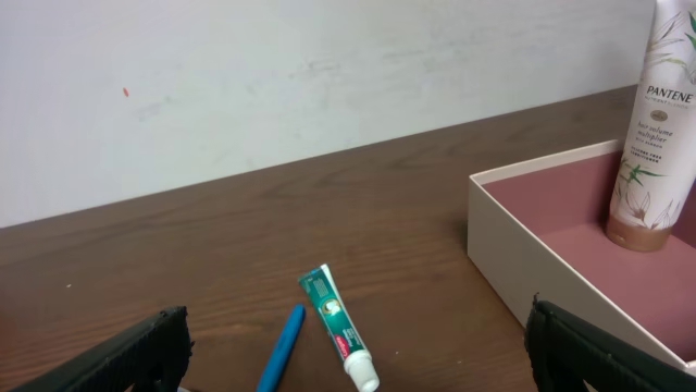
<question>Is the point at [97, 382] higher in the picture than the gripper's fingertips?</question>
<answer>No.</answer>
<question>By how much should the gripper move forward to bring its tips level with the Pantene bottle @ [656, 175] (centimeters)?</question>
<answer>Still 19.0 centimeters.</answer>
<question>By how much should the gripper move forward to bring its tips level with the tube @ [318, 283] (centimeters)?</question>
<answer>Still 19.1 centimeters.</answer>
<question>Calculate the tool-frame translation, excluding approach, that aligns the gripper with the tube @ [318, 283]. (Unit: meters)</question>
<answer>In the end effector's frame, pointing the fingers straight at the tube @ [318, 283] calls for a shift of 0.030 meters left and 0.147 meters down.</answer>
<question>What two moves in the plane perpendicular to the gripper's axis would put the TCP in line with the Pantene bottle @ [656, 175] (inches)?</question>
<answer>Move the gripper 9.7 inches right and 1.4 inches down.</answer>
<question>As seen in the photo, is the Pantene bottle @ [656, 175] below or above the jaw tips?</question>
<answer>The Pantene bottle @ [656, 175] appears above the jaw tips in the photo.</answer>
